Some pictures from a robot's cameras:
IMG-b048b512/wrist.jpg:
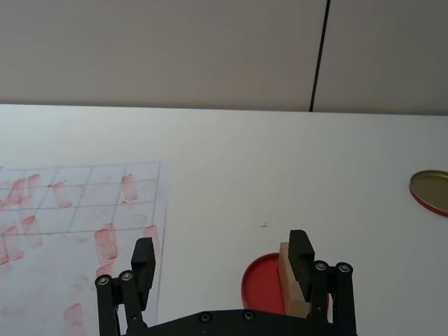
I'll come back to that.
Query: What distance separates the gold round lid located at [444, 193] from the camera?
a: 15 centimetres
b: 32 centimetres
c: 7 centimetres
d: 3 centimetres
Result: b
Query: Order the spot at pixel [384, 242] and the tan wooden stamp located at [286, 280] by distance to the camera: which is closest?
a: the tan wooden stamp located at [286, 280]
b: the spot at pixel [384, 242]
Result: a
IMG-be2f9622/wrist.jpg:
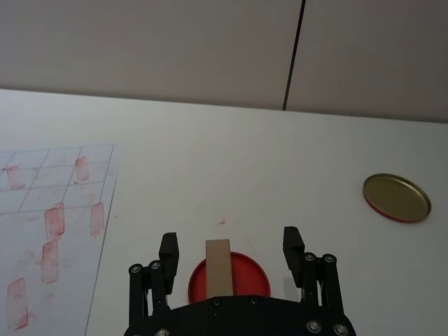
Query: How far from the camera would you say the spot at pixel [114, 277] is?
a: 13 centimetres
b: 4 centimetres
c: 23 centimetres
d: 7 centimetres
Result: c
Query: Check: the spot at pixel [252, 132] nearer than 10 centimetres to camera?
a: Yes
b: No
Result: b
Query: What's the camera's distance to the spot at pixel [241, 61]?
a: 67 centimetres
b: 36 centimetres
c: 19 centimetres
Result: b
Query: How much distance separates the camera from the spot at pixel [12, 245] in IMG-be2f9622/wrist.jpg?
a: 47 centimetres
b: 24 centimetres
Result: b
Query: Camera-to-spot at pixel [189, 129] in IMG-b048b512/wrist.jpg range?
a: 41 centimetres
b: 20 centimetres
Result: a
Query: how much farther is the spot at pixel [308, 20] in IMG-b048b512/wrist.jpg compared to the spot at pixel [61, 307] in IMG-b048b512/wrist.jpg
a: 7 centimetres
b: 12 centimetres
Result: b
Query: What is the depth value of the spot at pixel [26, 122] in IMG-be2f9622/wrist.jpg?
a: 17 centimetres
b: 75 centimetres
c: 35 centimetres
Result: c
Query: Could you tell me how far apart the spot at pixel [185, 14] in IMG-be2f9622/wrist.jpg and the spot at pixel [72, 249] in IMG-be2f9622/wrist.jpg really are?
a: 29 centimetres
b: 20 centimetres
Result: a
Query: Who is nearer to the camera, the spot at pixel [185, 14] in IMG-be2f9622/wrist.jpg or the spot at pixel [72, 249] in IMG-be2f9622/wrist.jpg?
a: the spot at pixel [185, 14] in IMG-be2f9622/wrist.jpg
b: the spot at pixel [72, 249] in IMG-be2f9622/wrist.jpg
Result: b
